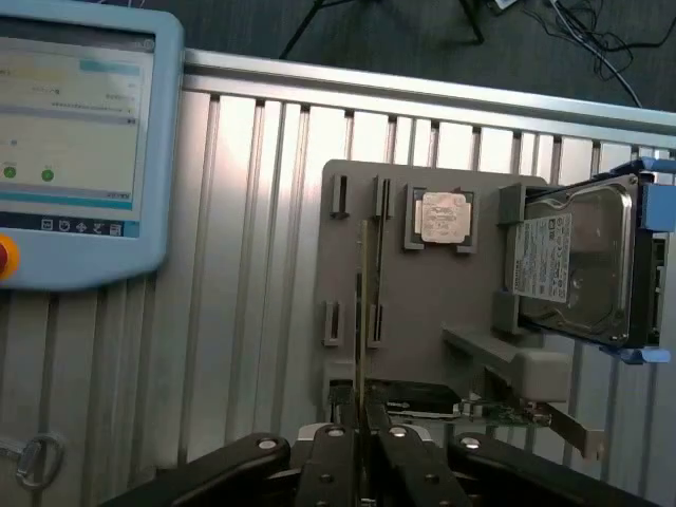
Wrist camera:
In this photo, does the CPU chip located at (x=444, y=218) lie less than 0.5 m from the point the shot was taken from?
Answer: yes
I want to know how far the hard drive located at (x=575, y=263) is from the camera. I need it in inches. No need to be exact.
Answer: Close to 11 in.
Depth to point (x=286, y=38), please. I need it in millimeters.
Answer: Somewhere near 1197 mm.
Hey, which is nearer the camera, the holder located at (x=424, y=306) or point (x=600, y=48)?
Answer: It looks like the holder located at (x=424, y=306) is nearer.
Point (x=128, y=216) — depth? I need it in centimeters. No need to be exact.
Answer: It's about 32 cm away.
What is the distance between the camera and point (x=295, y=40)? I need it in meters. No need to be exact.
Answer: About 1.15 m from the camera.
